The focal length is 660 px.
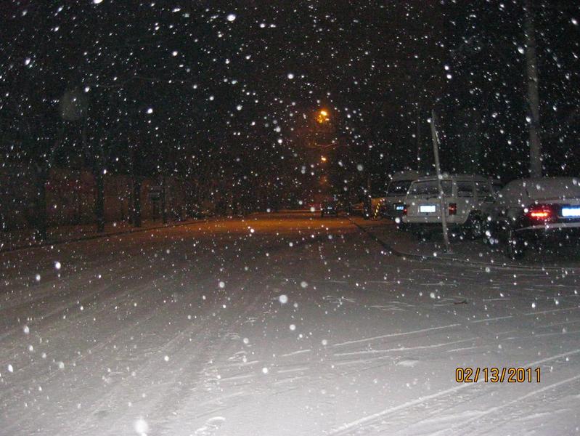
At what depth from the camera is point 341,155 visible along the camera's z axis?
54.2m

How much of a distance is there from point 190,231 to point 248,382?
106ft

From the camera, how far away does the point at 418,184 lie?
21531 millimetres

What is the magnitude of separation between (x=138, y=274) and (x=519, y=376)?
1038 centimetres

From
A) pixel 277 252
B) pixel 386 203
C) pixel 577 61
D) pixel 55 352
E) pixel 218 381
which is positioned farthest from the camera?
pixel 386 203

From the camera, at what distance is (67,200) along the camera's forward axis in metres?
45.2

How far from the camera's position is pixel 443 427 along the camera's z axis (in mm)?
4719

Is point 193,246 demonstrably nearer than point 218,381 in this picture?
No

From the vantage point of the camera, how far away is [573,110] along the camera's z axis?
708 inches

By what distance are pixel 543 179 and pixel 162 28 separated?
18078mm

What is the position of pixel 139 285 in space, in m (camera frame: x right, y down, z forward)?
(-2.91, 1.31, 12.77)

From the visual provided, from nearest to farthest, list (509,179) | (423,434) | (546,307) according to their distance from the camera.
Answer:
(423,434)
(546,307)
(509,179)

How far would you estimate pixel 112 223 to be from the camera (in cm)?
4991

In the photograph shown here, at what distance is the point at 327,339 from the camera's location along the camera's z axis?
7590 mm

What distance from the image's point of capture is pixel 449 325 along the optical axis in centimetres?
827

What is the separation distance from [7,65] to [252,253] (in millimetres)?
11659

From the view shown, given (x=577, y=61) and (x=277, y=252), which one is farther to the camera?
(x=277, y=252)

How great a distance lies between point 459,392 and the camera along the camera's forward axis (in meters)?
5.55

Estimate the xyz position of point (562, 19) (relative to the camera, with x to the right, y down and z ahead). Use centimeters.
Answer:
(692, -505, 1684)

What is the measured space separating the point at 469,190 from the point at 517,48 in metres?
4.68

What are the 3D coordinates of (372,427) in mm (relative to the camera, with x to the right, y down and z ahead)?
(588, 1502, 4750)

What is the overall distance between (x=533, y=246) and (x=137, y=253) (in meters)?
12.0

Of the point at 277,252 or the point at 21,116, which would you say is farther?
the point at 21,116
